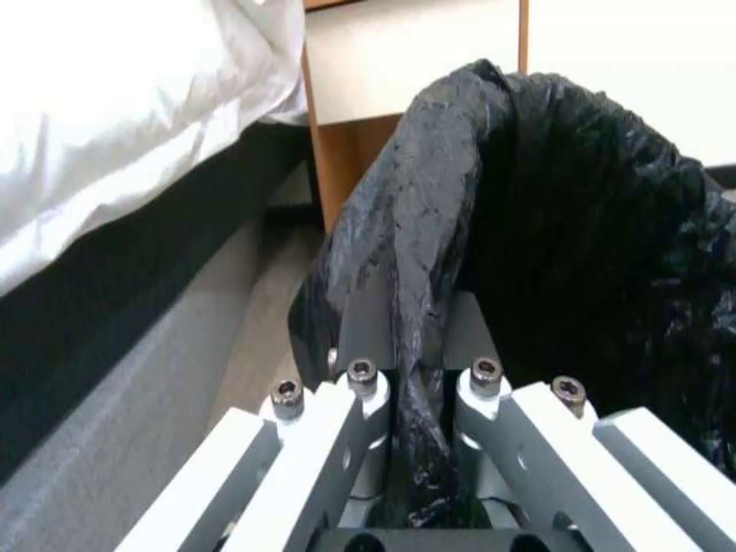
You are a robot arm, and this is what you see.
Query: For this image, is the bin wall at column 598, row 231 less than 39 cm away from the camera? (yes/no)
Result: Yes.
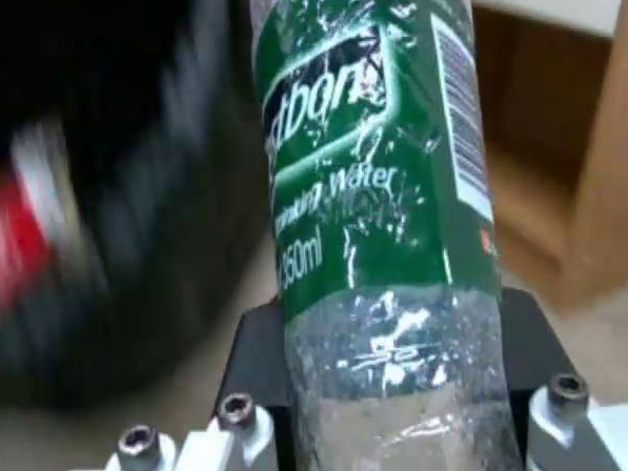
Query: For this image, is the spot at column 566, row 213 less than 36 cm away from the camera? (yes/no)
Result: No.
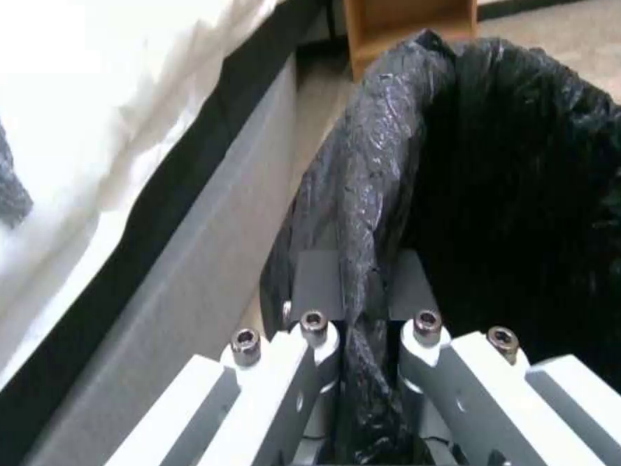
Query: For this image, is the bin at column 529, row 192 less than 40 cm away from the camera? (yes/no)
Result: Yes.
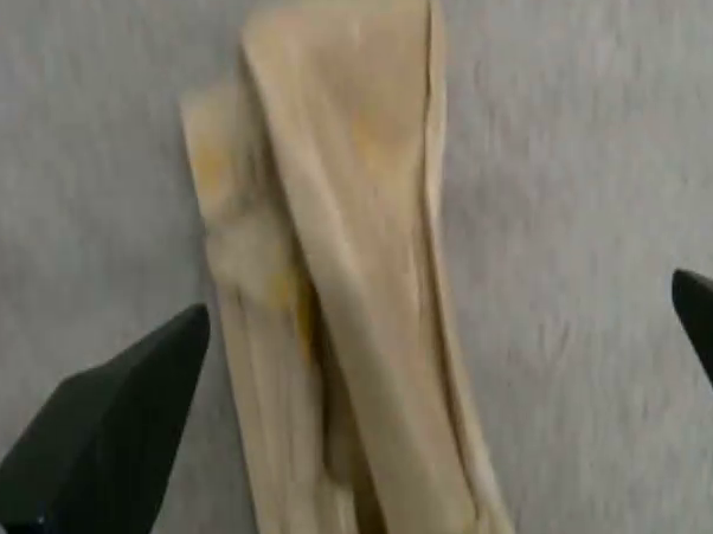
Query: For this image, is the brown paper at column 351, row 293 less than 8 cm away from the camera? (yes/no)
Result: No.
